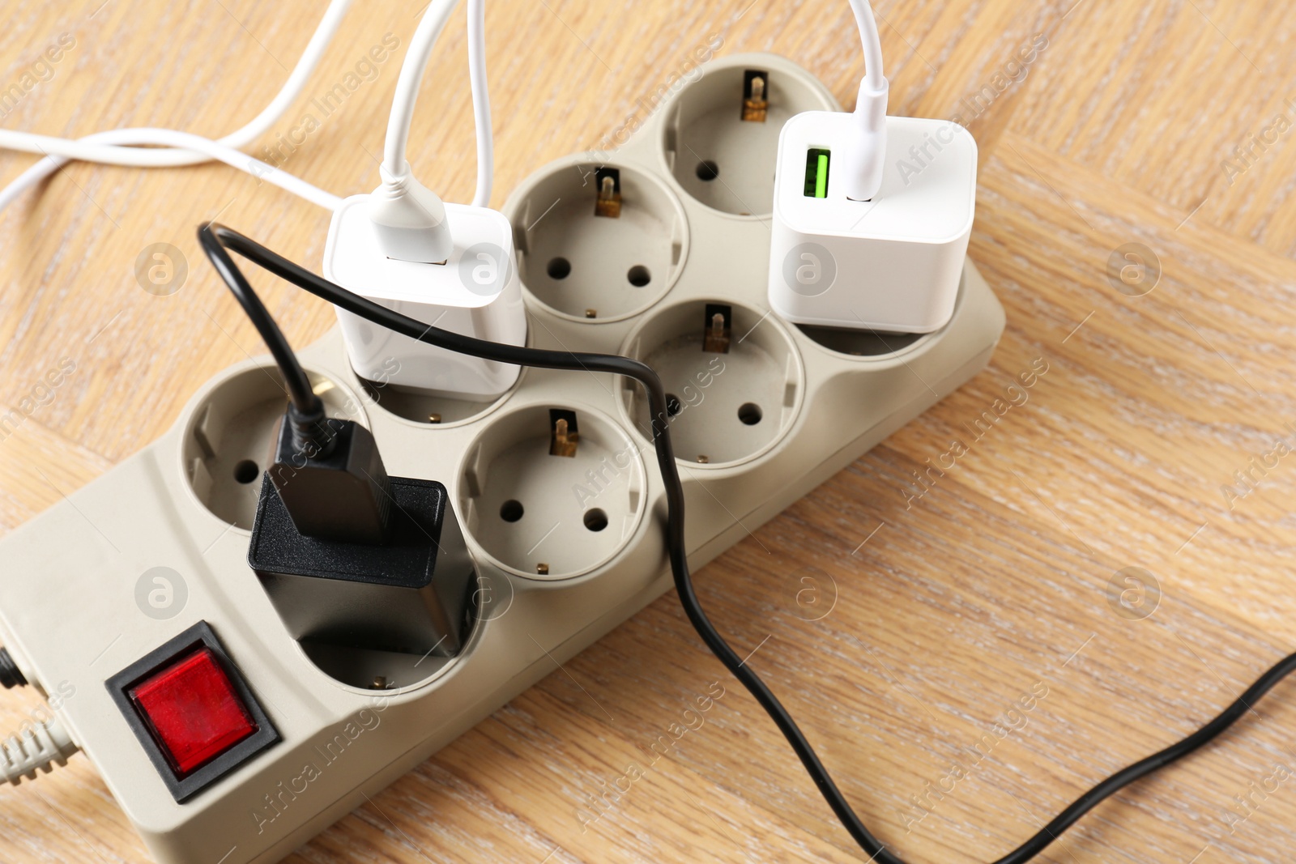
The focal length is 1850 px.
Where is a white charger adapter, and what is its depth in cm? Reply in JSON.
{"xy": [872, 233], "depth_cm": 39.4}
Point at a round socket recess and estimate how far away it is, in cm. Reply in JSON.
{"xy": [551, 491], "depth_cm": 42.8}
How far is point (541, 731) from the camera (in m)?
0.419
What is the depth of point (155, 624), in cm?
39.4
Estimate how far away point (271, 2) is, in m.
0.477
